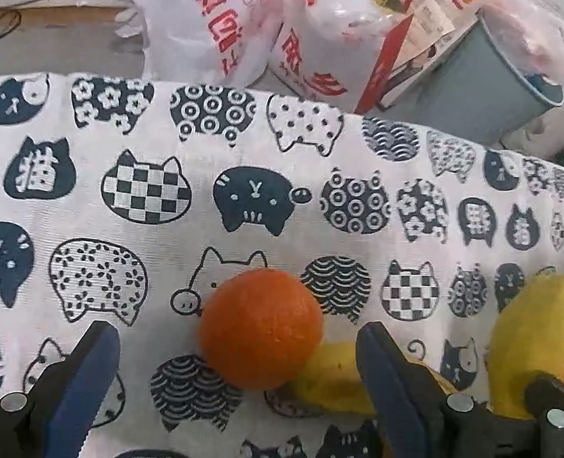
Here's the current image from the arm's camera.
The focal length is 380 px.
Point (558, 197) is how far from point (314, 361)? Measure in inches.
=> Roughly 10.2 in in a straight line.
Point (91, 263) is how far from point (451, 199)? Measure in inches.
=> Roughly 8.0 in in a straight line.
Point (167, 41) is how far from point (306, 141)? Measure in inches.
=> Roughly 16.2 in in a straight line.
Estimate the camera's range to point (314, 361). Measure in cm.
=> Close to 15.2 cm.
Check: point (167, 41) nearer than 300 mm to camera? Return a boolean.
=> False
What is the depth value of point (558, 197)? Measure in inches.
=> Maybe 10.1 in.
